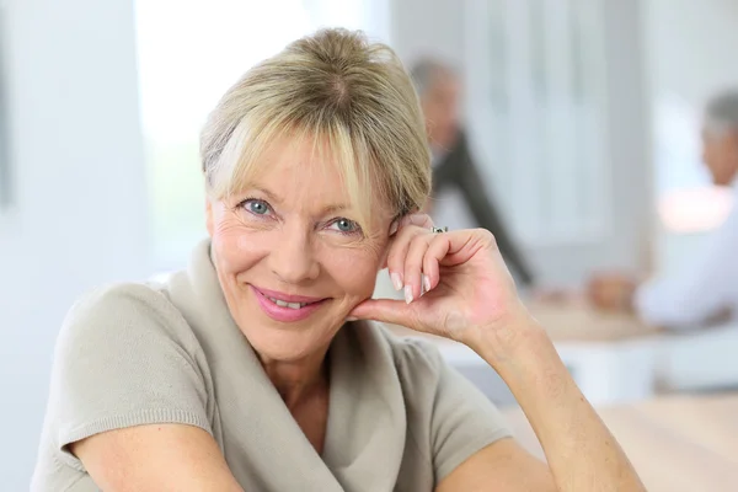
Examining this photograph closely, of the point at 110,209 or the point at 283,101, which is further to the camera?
the point at 110,209

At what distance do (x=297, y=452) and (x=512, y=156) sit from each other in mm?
10018

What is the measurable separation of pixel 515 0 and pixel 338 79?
9.89 meters

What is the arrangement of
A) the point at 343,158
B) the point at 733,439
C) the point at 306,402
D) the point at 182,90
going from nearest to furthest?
1. the point at 343,158
2. the point at 306,402
3. the point at 733,439
4. the point at 182,90

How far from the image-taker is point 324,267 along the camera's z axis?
2228mm

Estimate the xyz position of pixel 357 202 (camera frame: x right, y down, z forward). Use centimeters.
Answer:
(-1, -5, 216)

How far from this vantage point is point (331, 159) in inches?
83.5

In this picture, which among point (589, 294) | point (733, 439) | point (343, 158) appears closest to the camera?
point (343, 158)

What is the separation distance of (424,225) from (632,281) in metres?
4.15

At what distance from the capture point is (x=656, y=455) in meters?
2.88

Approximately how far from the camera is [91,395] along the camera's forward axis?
1.95 metres

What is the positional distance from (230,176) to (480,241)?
47 centimetres

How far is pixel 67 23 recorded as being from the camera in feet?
16.4

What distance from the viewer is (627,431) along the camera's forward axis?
3.19 metres

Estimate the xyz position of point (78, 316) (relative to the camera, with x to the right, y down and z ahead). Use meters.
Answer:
(-0.35, 0.09, 2.10)

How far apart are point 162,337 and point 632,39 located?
10.6m

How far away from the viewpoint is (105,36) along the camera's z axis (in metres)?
5.08

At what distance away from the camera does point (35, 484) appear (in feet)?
7.25

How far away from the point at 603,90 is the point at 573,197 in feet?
2.59

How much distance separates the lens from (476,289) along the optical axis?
247cm

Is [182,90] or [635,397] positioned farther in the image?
[182,90]

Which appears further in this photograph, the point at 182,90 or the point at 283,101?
the point at 182,90

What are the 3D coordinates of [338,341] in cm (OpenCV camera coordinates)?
(-5, 14, 261)
